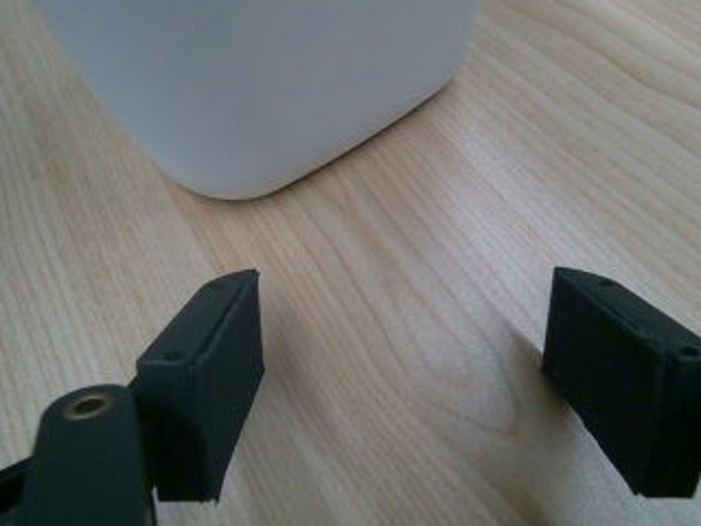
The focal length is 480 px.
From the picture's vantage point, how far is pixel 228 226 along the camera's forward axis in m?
0.127

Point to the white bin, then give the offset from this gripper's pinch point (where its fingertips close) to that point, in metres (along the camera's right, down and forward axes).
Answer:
[259,88], offset (-0.030, -0.043, -0.012)

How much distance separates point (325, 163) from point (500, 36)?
8.6 cm

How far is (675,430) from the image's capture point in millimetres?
62

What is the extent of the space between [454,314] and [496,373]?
0.054 ft

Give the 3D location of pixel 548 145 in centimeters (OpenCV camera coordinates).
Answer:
(5.8, -3.5, 13.9)

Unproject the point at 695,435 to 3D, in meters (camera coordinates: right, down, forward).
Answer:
(0.046, 0.023, 0.062)

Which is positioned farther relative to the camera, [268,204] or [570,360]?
[268,204]

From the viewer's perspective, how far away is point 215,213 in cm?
13.0

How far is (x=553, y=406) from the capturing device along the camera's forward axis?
10.1 cm

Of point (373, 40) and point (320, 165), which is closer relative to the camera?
point (373, 40)

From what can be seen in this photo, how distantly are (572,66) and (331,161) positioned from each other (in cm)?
8.9

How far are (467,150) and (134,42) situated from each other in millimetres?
90

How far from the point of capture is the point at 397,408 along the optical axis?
0.332 ft

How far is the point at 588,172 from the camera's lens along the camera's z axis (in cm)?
13.3

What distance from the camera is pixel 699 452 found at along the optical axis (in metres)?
0.063

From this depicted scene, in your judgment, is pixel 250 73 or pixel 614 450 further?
pixel 250 73

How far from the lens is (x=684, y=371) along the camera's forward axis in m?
0.059
